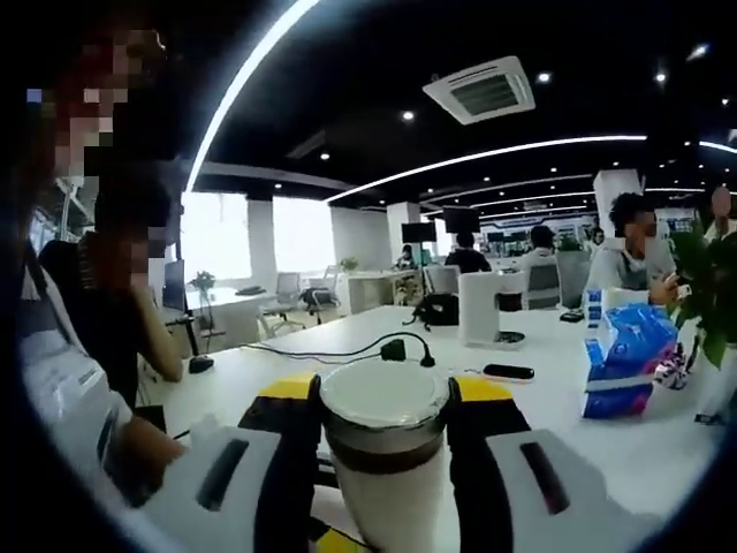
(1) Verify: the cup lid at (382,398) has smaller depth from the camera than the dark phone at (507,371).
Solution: yes
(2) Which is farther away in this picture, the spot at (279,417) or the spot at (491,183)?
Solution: spot at (491,183)
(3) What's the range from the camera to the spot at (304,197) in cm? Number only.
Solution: 552
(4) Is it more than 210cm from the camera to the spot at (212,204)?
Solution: yes
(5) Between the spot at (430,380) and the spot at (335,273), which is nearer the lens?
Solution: spot at (430,380)
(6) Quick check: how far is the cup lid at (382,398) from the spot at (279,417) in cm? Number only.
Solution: 4
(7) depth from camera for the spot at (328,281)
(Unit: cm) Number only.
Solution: 334
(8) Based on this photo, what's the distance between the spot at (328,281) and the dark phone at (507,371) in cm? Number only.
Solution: 307
